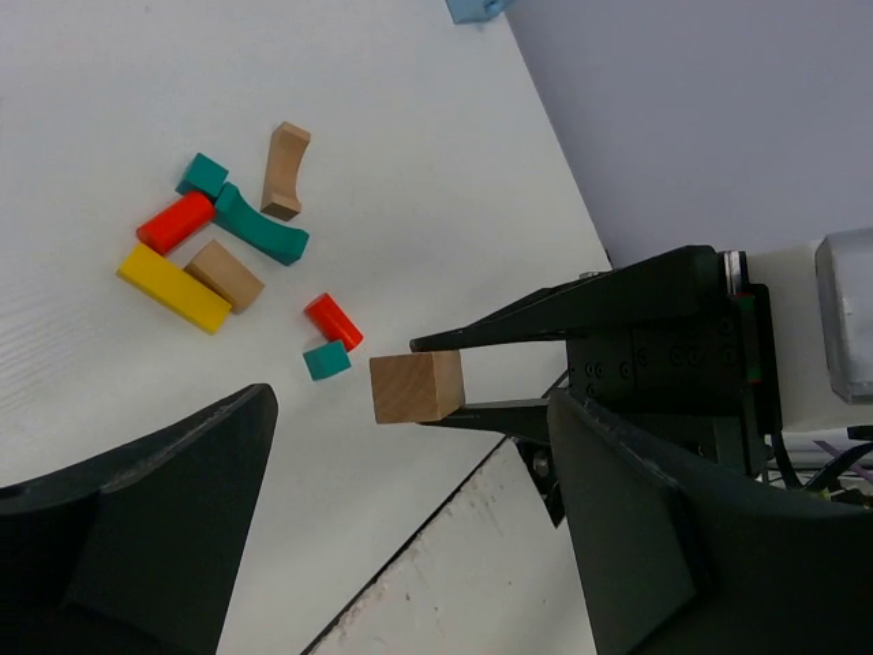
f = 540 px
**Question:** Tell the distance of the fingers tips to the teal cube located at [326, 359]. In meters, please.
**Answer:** 0.288 m

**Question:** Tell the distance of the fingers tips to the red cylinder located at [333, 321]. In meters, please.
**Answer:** 0.299 m

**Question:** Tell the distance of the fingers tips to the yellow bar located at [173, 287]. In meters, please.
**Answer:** 0.283 m

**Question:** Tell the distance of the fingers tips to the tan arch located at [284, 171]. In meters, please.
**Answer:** 0.352 m

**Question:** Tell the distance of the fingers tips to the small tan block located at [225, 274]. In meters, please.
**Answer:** 0.279 m

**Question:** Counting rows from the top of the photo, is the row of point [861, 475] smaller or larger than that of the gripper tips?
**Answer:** larger

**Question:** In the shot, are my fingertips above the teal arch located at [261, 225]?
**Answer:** no

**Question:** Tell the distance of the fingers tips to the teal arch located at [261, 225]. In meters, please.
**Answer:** 0.315 m

